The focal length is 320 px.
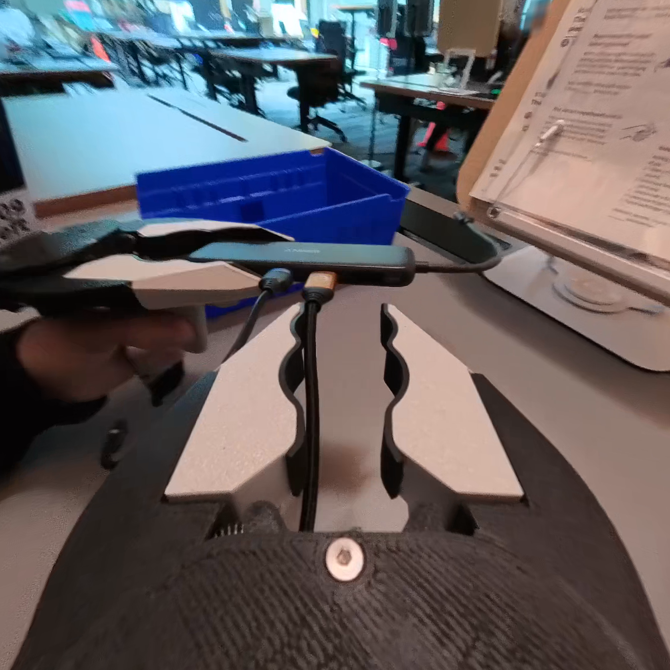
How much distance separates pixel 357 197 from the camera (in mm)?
484

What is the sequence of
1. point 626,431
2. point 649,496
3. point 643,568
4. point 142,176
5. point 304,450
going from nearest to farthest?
point 304,450
point 643,568
point 649,496
point 626,431
point 142,176

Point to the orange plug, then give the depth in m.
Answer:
[322, 282], 0.147 m

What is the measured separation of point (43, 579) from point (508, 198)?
0.47 m

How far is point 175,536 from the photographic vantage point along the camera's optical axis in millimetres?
57

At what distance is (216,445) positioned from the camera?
72 mm

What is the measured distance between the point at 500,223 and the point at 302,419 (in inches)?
13.51

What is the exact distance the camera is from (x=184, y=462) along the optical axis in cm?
6.9

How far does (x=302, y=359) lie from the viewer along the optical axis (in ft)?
0.36

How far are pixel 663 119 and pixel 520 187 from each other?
105 millimetres

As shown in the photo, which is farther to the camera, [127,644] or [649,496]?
[649,496]

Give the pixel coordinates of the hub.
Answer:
[334,254]

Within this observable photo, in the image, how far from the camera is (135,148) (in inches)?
30.40

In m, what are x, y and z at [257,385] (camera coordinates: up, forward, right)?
(-0.014, 0.089, -0.021)

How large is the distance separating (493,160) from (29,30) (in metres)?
4.44

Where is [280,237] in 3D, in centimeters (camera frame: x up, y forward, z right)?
(6.0, 19.9, -3.3)

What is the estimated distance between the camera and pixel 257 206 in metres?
0.51

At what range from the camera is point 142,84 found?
4946 mm
